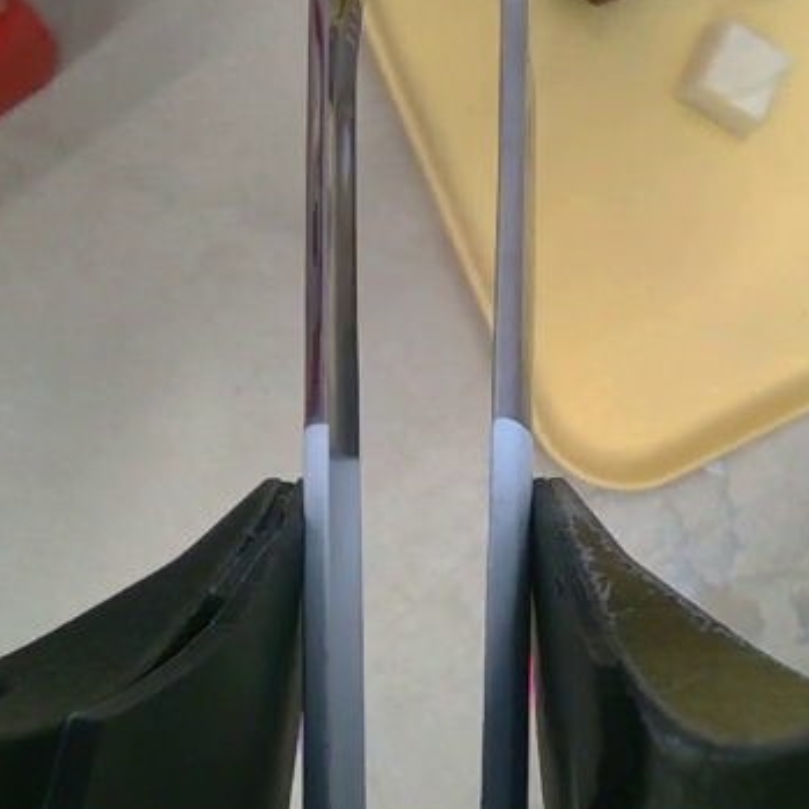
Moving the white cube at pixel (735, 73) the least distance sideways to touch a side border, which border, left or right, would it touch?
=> right
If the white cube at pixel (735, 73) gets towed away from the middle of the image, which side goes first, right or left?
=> right
